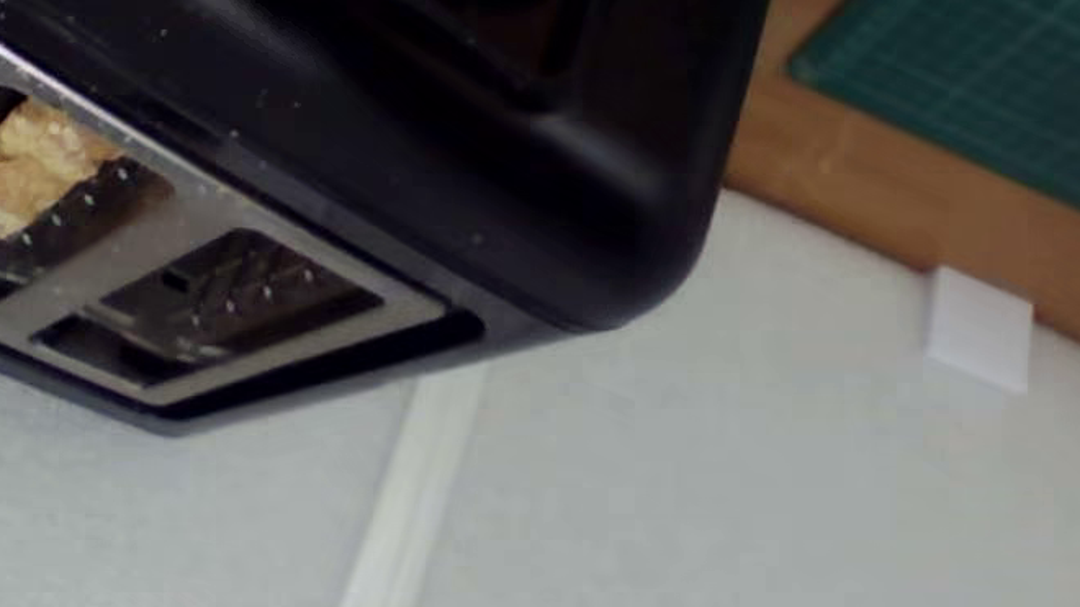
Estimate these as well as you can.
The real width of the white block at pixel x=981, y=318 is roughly 3 inches.
